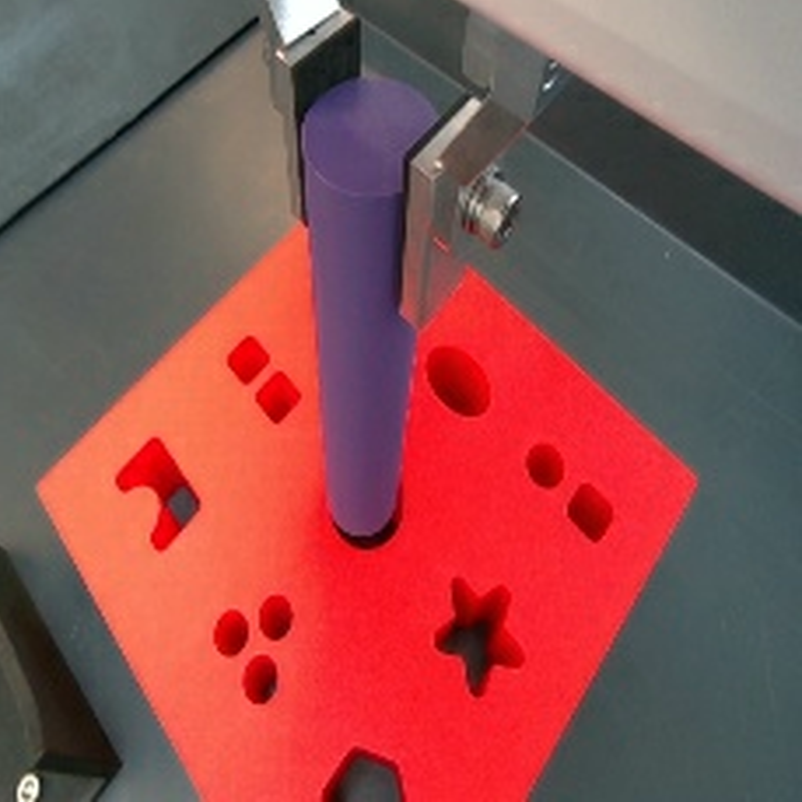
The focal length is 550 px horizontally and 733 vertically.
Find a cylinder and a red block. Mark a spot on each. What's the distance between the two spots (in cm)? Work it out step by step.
Cylinder: pixel (358, 138), depth: about 12.3 cm
Red block: pixel (271, 649), depth: about 23.5 cm
Offset in the image plane: about 13.7 cm
Depth offset = 23.5 - 12.3 = 11.2 cm
Straight-line distance = sqrt(offset in the image plane^2 + depth offset^2) = sqrt(13.7^2 + 11.2^2) = 17.7 cm
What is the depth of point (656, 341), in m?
0.347
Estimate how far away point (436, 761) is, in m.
0.216
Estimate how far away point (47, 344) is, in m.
0.364
